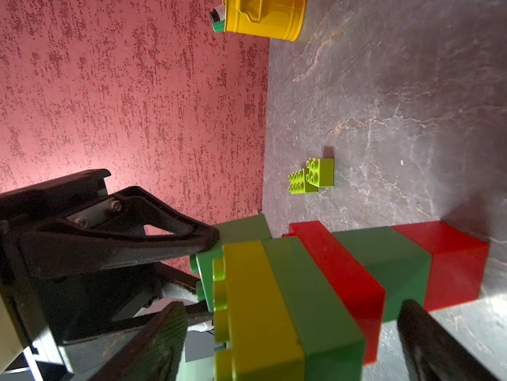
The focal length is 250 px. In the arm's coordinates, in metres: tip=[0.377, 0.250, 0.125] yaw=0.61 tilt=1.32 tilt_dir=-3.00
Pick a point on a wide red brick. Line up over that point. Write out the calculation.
Wide red brick: pixel (337, 266)
Spot straight below the gripper: (504, 285)
Offset right in the picture ≈ -0.005 m
Offset up in the picture ≈ 0.014 m
Picture right, in the arm's axes = (cos(yaw), sin(yaw)) = (cos(0.61), sin(0.61)) = (0.820, 0.573)
Picture up, in the arm's axes = (-sin(yaw), cos(yaw)) = (-0.573, 0.820)
Move = offset right * picture right + offset up * picture up = -0.005 * (0.820, 0.573) + 0.014 * (-0.573, 0.820) = (-0.012, 0.009) m
Goal = tip + move = (0.377, 0.250) + (-0.012, 0.009) = (0.365, 0.259) m
Distance to move = sqrt((-0.012)^2 + 0.009^2) = 0.015 m
Lined up already (within 0.02 m)? 0.015 < 0.02, so yes
